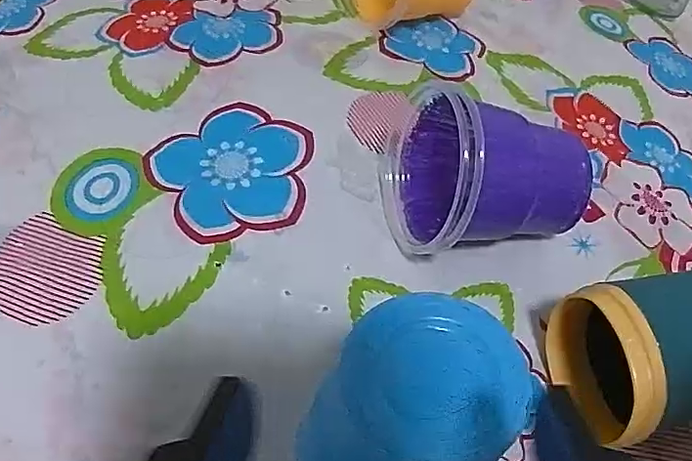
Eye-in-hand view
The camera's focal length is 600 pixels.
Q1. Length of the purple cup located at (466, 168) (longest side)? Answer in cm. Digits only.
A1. 10.4

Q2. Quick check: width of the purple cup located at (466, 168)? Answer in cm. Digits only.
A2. 6.3

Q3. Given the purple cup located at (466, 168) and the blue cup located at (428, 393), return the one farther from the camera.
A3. purple cup

